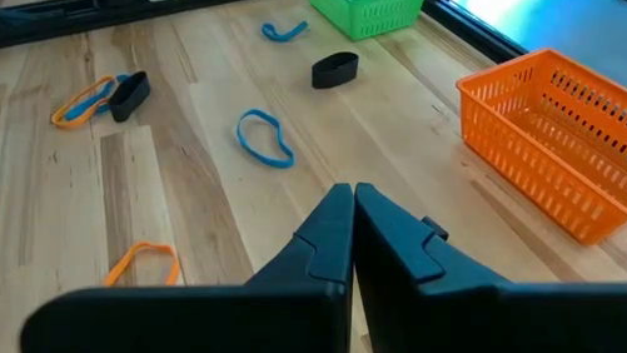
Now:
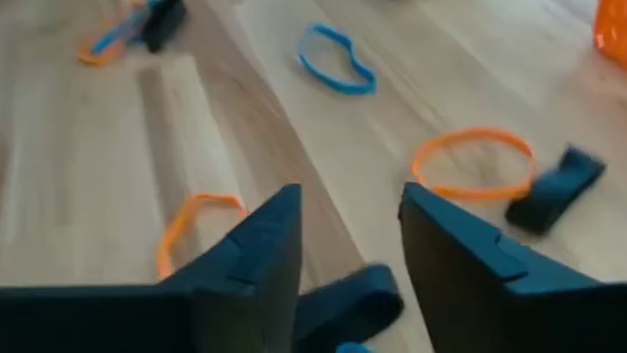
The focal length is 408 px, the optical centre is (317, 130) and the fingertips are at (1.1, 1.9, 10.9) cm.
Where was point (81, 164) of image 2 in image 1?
[44, 213]
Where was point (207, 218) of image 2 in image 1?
[144, 263]
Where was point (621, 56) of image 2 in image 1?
[478, 149]
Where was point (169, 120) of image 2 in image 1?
[123, 180]
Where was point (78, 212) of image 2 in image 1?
[36, 254]
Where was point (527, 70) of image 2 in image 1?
[411, 155]
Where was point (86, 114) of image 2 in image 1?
[54, 170]
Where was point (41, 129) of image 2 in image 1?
[12, 181]
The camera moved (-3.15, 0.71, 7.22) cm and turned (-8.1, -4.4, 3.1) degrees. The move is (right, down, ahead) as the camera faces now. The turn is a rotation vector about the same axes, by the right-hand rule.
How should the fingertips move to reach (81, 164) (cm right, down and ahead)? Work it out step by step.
Same point in image 1: (44, 213)
Lens distortion: small, but there's too little parallax to triangulate reliably
Depth by eye ≈ 25.2 cm
Right of the camera = (x - centre x) · depth / focal length = (81 - 317) · 25.2 / 408 = -14.6 cm
Down from the camera = (y - centre y) · depth / focal length = (164 - 130) · 25.2 / 408 = 2.1 cm
From the fingertips = (right, down, depth) - fingertips = (-14.6, 2.1, 25.2) - (1.1, 1.9, 10.9) = (-15.7, 0.2, 14.3) cm
Between the fingers? no
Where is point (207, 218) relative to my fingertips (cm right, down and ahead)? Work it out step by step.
Same point in image 1: (144, 263)
Lens distortion: small, but there's too little parallax to triangulate reliably
Depth by eye ≈ 21.8 cm
Right of the camera = (x - centre x) · depth / focal length = (207 - 317) · 21.8 / 408 = -5.9 cm
Down from the camera = (y - centre y) · depth / focal length = (218 - 130) · 21.8 / 408 = 4.7 cm
From the fingertips = (right, down, depth) - fingertips = (-5.9, 4.7, 21.8) - (1.1, 1.9, 10.9) = (-7.0, 2.8, 10.9) cm
Between the fingers? no
